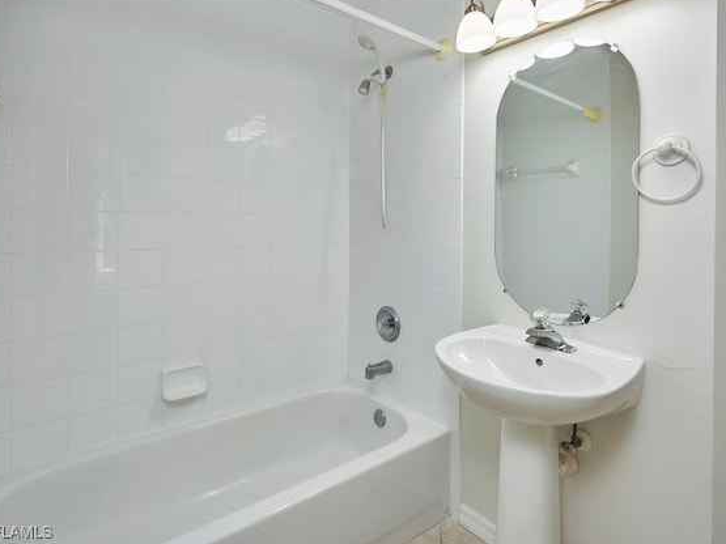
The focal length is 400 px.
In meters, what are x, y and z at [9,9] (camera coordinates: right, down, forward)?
(-1.20, -0.89, 1.41)

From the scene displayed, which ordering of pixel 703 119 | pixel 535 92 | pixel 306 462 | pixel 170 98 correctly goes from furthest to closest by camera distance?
1. pixel 306 462
2. pixel 170 98
3. pixel 535 92
4. pixel 703 119

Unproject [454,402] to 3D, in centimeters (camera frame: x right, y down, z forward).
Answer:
(39, 55, 168)

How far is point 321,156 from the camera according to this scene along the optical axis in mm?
2139

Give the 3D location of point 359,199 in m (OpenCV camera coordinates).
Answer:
(-0.02, -0.39, 2.16)

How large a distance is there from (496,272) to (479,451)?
731mm

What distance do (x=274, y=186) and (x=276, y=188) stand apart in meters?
0.02

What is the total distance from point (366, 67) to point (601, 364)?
178 cm

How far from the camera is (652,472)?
43.7 inches

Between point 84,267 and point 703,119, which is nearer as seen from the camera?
point 703,119

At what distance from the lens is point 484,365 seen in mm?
1336

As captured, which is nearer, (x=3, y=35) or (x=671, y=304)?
(x=671, y=304)

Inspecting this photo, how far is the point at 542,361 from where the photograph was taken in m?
1.23

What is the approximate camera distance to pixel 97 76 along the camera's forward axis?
5.12 ft

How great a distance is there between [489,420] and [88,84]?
2.00 metres

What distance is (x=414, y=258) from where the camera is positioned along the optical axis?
6.02 ft

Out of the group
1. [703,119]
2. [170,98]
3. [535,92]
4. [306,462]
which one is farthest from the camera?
[306,462]

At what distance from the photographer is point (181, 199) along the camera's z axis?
5.72ft

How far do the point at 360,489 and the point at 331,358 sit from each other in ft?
3.00

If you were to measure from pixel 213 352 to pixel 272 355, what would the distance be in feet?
0.95

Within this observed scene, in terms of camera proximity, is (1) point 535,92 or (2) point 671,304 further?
(1) point 535,92

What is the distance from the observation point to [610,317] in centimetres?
119

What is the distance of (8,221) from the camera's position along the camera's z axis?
4.69 feet
